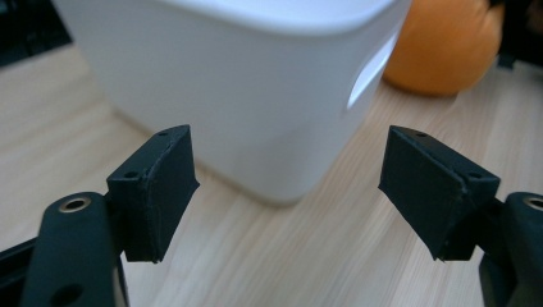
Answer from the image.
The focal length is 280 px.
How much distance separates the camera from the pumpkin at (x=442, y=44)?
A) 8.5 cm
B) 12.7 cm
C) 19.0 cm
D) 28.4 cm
D

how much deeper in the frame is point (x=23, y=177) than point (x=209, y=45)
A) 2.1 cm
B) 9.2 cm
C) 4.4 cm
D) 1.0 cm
B

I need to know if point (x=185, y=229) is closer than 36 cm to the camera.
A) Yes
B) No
A

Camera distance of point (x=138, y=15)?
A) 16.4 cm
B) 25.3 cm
A

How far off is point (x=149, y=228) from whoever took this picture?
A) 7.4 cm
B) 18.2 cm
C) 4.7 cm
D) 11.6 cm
A

